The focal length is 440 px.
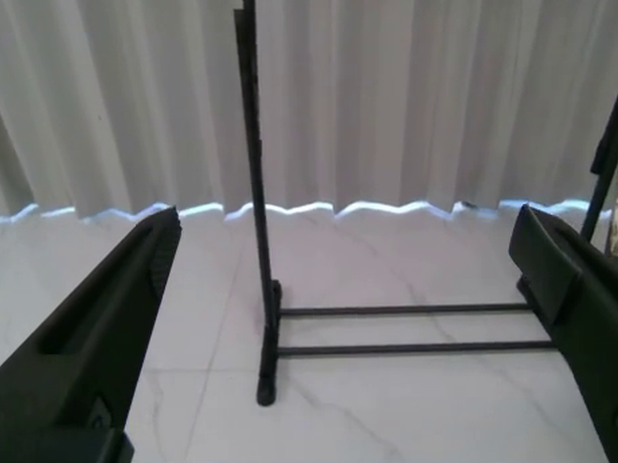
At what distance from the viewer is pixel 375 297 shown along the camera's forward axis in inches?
48.26

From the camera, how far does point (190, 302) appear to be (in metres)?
1.20

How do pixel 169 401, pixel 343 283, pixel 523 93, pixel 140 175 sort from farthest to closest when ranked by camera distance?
1. pixel 140 175
2. pixel 523 93
3. pixel 343 283
4. pixel 169 401

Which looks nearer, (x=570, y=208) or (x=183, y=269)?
(x=183, y=269)

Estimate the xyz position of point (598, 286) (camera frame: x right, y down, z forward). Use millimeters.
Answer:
(111, 21, 164)

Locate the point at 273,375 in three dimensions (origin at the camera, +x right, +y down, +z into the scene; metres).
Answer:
(-0.076, 0.315, 0.952)

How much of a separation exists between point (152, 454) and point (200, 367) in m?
0.22

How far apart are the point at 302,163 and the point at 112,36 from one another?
75.5 cm

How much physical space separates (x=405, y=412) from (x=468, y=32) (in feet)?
3.75

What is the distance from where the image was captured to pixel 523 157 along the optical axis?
5.223ft

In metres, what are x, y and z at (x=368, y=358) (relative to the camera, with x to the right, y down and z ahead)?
(0.142, 0.300, 1.021)

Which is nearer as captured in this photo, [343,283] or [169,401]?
[169,401]

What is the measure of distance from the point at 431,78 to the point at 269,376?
1.09m

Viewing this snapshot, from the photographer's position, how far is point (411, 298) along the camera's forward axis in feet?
4.00

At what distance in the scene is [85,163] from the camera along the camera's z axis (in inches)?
63.21

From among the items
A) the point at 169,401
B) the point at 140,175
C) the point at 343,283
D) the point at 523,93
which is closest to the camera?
the point at 169,401

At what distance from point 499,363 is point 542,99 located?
3.143ft

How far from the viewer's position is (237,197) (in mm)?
1663

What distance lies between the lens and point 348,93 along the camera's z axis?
1.48 m

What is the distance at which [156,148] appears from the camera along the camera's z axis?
5.287ft

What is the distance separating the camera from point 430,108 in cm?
150.4

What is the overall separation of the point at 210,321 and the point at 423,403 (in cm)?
56.2

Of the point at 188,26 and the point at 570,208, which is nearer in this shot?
the point at 188,26
